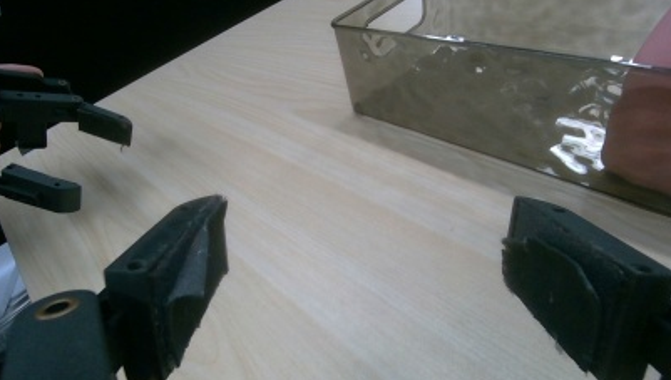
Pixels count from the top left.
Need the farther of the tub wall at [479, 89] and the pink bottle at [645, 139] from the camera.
tub wall

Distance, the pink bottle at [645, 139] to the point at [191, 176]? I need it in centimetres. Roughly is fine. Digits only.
29

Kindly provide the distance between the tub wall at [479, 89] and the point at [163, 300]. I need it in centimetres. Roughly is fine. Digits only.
20

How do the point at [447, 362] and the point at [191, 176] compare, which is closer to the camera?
point at [447, 362]

